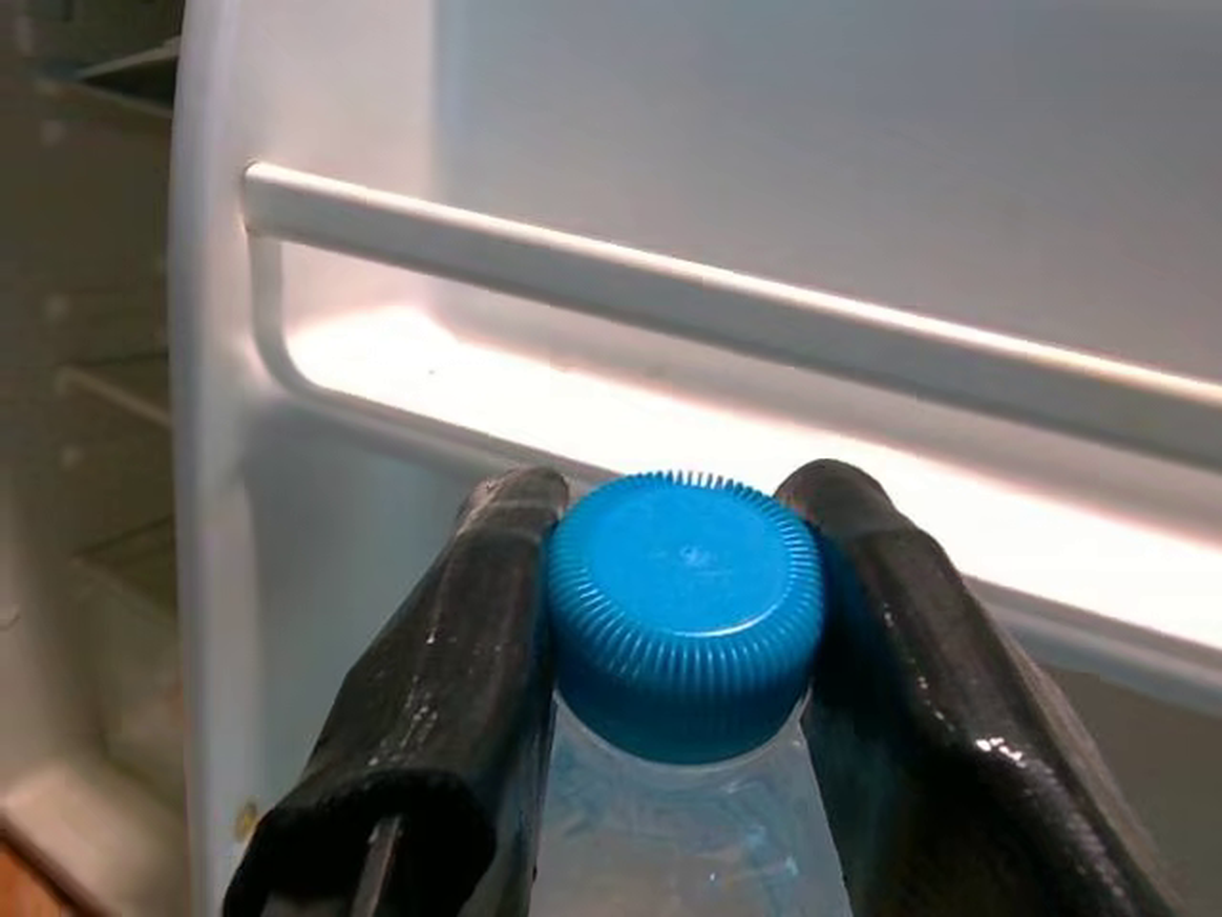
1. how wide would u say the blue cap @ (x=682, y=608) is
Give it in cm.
2.6 cm or so.
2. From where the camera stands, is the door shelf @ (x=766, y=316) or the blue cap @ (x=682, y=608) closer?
Closer: the blue cap
